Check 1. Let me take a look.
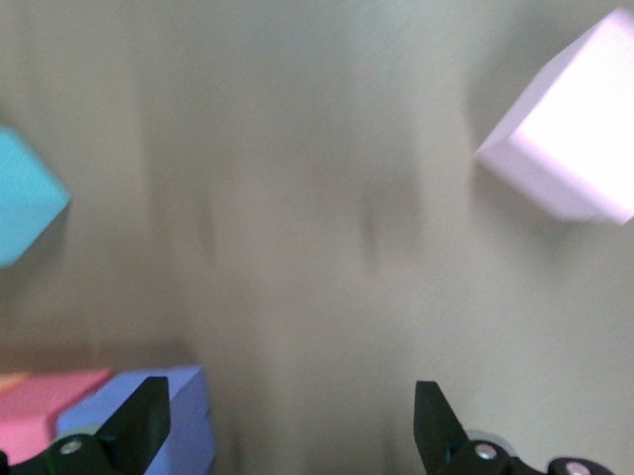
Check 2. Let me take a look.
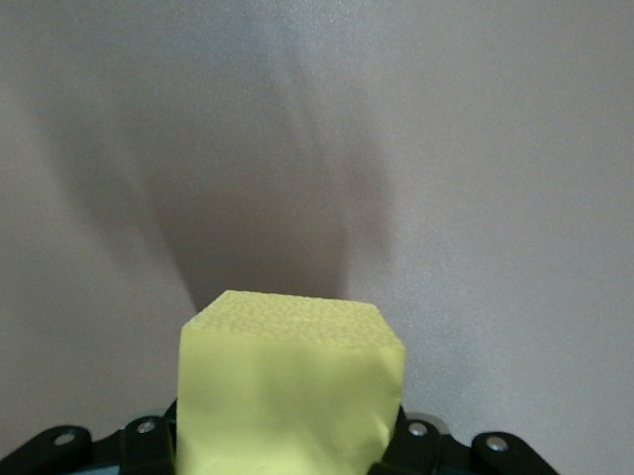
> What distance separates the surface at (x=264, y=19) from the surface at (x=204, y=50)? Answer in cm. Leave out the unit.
2.8
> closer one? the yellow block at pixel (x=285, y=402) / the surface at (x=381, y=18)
yellow block at pixel (x=285, y=402)
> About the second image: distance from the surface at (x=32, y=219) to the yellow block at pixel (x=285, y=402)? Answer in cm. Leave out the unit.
16.1
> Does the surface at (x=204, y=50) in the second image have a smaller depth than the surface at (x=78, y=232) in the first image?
Yes.
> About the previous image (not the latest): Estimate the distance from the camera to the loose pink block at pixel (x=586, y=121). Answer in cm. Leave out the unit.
16.9
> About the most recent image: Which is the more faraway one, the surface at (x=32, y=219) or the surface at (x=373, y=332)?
surface at (x=32, y=219)
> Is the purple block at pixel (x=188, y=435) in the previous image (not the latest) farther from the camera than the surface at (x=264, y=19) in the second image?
Yes.
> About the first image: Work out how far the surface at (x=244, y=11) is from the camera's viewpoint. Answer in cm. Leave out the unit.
24.3
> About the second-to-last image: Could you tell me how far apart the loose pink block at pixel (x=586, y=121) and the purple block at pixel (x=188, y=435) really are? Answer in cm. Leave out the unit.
25.4
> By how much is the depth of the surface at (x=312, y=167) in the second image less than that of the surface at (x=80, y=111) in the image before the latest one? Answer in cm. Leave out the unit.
7.6
